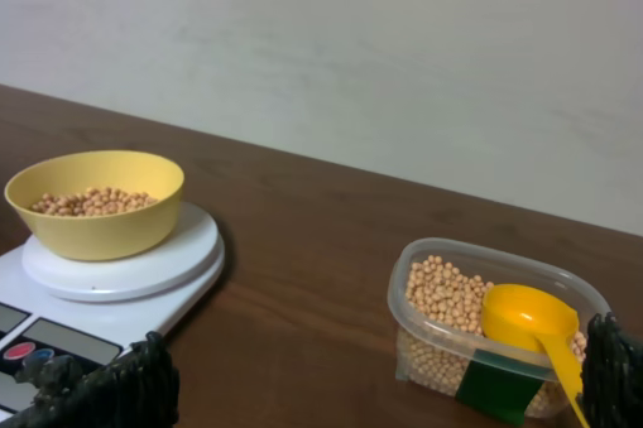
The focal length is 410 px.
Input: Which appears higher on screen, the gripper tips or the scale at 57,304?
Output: the scale at 57,304
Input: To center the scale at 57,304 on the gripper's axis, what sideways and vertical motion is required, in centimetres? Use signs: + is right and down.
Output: -22.2, 10.0
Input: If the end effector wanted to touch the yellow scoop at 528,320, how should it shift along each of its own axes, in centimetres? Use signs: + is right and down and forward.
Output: 10.7, 10.2, 15.4
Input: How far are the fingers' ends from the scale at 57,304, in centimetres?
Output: 29.4
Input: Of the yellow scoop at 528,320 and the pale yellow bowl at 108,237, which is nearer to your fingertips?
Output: yellow scoop
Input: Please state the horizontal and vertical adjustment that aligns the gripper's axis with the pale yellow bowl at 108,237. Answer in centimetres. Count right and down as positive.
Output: -18.2, 5.4
